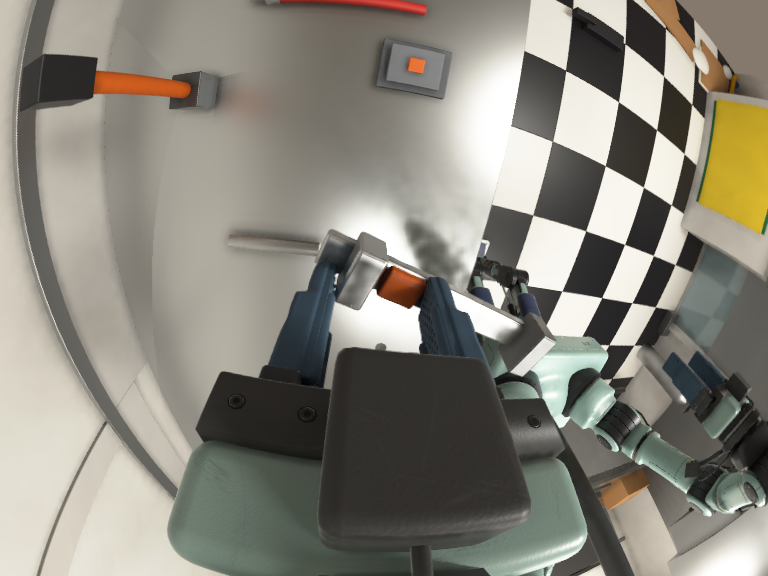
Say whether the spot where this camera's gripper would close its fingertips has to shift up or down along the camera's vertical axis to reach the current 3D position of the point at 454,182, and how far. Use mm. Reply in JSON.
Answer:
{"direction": "up", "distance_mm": 149}

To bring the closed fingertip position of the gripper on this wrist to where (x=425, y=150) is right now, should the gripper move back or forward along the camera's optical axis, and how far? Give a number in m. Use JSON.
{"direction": "forward", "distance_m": 0.206}

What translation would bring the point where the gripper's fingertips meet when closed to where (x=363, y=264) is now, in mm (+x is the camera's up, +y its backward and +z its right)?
(12, 27, -7)

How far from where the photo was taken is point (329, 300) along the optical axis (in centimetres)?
12.1

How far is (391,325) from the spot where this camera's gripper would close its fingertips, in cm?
34.7

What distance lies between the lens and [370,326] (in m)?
0.498

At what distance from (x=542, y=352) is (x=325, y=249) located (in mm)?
146

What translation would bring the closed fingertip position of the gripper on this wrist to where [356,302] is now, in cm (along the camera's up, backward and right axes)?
(-0.5, 1.5, -1.1)

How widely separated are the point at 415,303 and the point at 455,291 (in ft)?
0.077

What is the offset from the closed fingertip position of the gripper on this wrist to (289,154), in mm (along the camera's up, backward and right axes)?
(182, -199, -125)

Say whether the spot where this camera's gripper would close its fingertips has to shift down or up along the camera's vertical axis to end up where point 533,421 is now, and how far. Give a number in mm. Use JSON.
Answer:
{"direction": "down", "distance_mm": 35}

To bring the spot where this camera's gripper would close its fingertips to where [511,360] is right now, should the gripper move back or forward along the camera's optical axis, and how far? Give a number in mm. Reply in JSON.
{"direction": "forward", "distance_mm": 20}

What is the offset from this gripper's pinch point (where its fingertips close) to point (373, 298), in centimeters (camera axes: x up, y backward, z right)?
(-1.5, -31.4, -1.4)

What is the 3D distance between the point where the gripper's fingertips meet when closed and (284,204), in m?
0.296

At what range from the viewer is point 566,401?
2.036 feet

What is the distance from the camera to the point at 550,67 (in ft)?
3.206

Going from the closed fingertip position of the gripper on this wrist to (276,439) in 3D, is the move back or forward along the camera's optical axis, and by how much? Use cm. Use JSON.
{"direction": "back", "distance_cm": 10.2}

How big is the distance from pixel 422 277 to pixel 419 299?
0.014m

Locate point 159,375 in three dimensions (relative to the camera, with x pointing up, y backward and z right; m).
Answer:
(-0.212, -0.550, -0.544)

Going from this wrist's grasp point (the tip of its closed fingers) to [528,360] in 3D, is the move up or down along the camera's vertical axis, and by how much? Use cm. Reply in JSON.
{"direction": "down", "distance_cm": 4.5}
